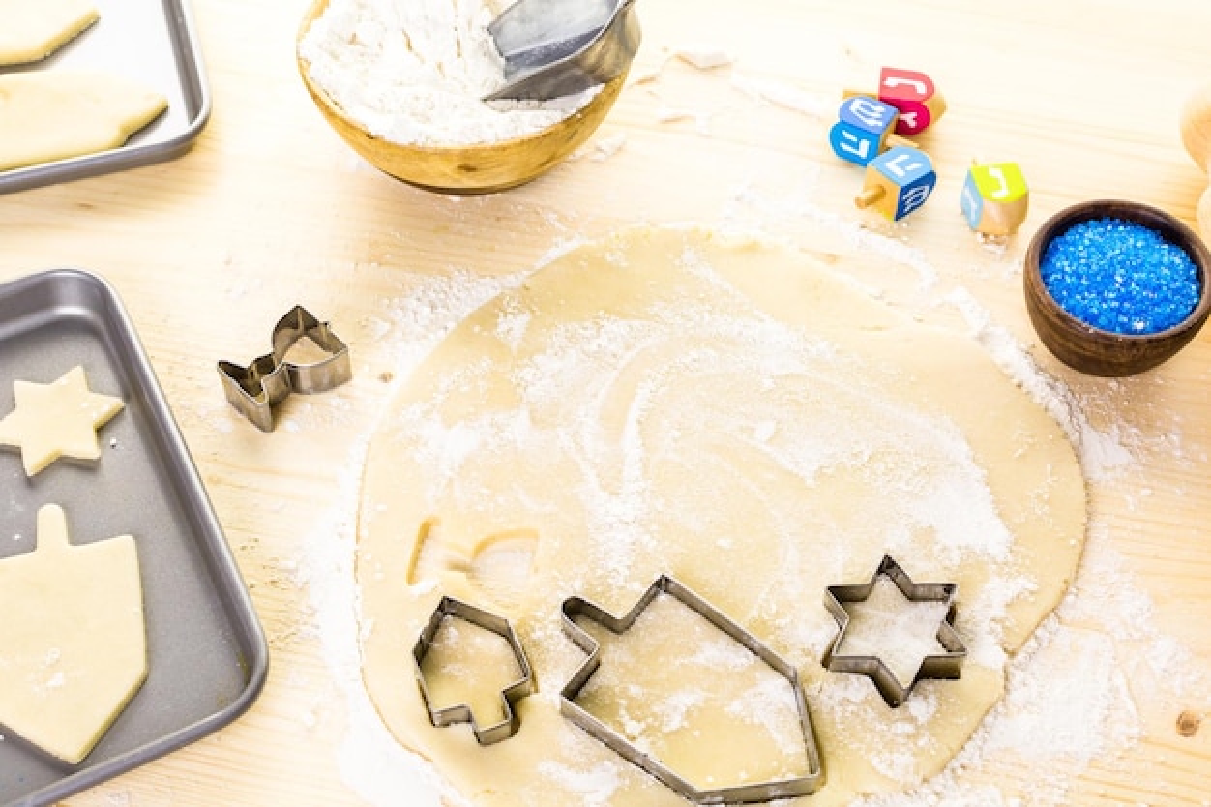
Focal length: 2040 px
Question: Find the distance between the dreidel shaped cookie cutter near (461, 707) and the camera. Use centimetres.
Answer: Roughly 68cm.

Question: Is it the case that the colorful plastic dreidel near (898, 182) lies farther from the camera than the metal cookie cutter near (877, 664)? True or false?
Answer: true

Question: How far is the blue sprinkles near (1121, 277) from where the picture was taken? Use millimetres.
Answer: It's roughly 751mm from the lens.

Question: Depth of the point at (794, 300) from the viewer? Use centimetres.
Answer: 80cm, roughly.

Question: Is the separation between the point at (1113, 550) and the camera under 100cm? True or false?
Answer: true

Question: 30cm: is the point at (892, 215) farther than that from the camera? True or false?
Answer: true

